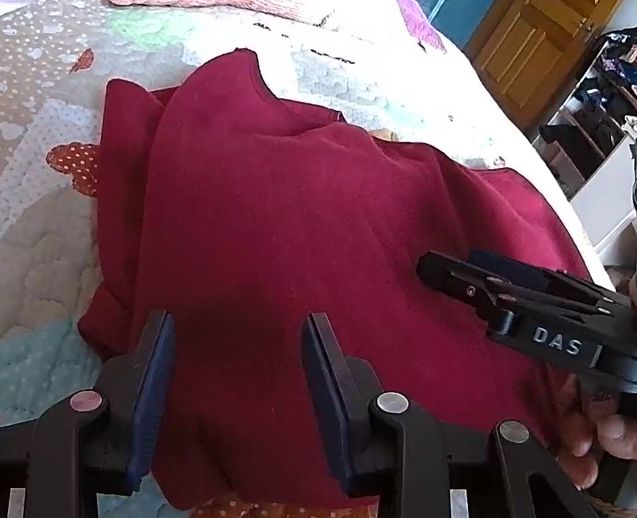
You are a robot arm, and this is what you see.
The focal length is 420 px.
Q1. What is the distance between the camera and the surface at <511, 34>?
A: 471.4 cm B: 249.4 cm
A1. B: 249.4 cm

Q2. How far is the surface at <531, 37> from where the picture was taken?
A: 231.9 cm B: 417.2 cm
A2. A: 231.9 cm

Q3. is the surface at <369, 32> closer than 20 cm to the camera
A: Yes B: No
A3. B: No

Q4. By how much does the camera's distance to the surface at <448, 10> exceed its distance to the surface at <159, 294>?
A: 260.1 cm B: 382.3 cm
A4. A: 260.1 cm

Q5. How far away from the viewer does the surface at <178, 26> sit?
A: 31.0 cm B: 60.4 cm C: 117.5 cm
A5. A: 31.0 cm

Q6. Camera-to-surface at <184, 491> range?
A: 11.5 cm B: 24.6 cm
A6. A: 11.5 cm

Q7. Distance, the surface at <178, 26> to the surface at <531, 37>?
A: 288.1 cm B: 148.5 cm
A7. A: 288.1 cm

